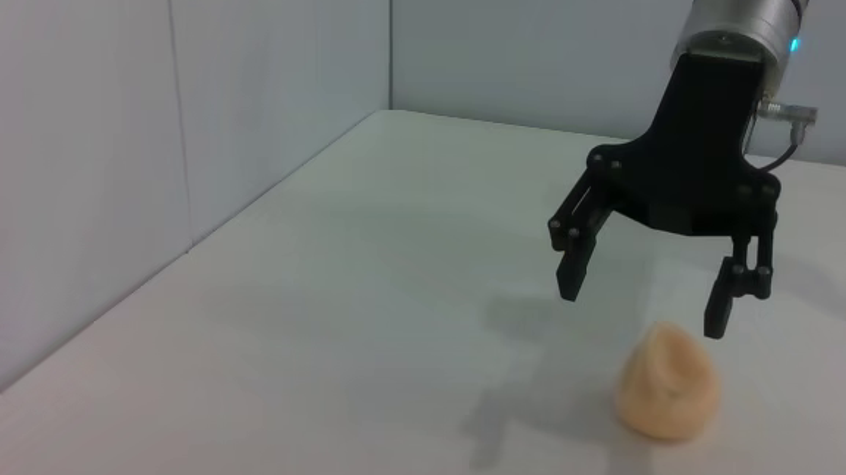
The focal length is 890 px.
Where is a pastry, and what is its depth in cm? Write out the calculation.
Location: (667, 386)
Edges: (627, 364), (717, 409)
Apparent size = √((717 − 627)² + (409 − 364)²) = 101 px
Physical size ≈ 5.4 cm
Distance = focal length × physical size / apparent size = 890 × 5.4 / 101 = 47.6 cm
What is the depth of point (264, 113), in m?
0.721
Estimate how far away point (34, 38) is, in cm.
47.6
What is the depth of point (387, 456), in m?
0.469
